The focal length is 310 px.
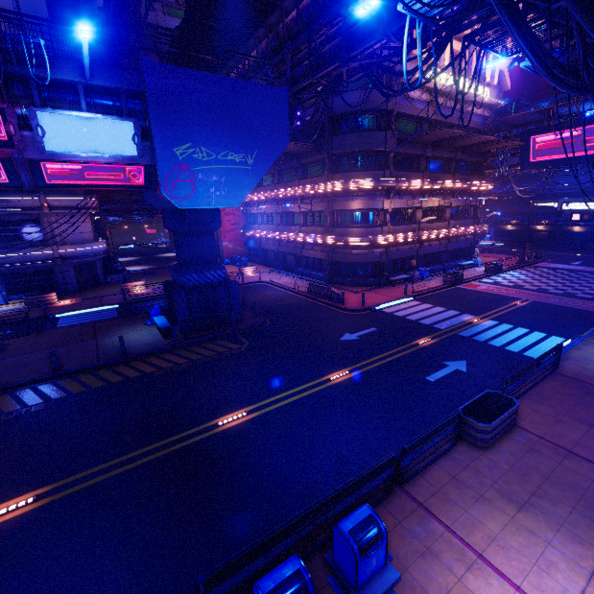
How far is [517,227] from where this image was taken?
188 ft

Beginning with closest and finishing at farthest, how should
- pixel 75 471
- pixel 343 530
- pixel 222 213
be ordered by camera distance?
pixel 343 530 < pixel 75 471 < pixel 222 213

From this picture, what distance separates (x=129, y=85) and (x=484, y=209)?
66.3 metres

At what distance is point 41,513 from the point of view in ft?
25.6

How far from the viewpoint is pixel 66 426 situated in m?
11.1

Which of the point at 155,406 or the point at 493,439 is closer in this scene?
the point at 493,439

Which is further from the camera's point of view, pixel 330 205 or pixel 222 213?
pixel 222 213

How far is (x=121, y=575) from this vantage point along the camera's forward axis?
6397 mm

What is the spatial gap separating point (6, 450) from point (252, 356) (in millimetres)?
9625

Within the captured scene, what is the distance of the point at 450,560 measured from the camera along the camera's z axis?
20.6ft

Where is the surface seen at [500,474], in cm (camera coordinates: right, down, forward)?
(551, 481, 828)

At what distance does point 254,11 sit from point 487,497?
2644 cm

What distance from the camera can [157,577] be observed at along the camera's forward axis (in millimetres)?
6340

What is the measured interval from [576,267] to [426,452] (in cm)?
3892

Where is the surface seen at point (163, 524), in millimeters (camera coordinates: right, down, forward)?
(-3260, 5560, 7436)

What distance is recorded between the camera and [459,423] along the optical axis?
927 centimetres

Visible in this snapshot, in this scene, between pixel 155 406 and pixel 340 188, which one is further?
pixel 340 188

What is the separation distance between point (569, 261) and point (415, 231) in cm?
2457

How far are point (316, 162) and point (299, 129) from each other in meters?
3.81

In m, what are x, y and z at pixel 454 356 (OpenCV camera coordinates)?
(7.85, 2.97, 15.30)

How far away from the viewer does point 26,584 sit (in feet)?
20.6

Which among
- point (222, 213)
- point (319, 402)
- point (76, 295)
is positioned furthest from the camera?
point (222, 213)

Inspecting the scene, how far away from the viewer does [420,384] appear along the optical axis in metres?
13.0
